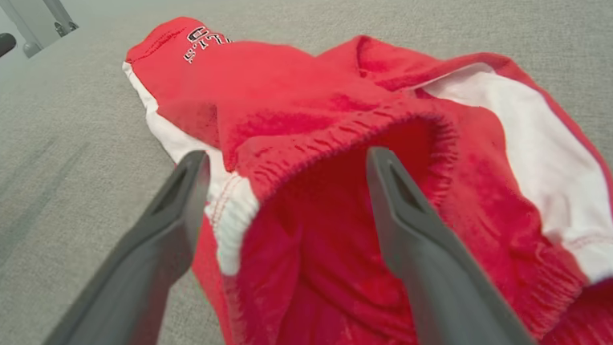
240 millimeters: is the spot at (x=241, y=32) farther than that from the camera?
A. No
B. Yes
B
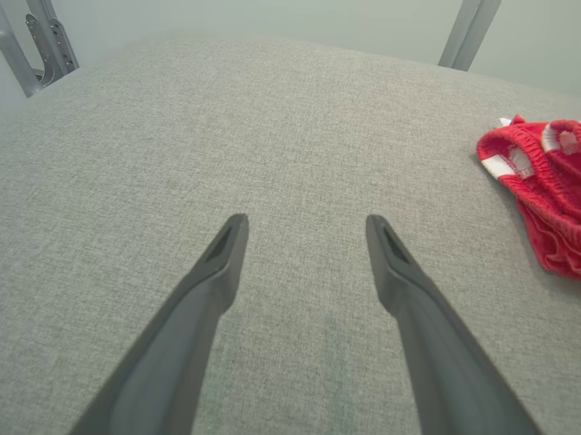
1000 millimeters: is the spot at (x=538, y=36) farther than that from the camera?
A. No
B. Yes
A
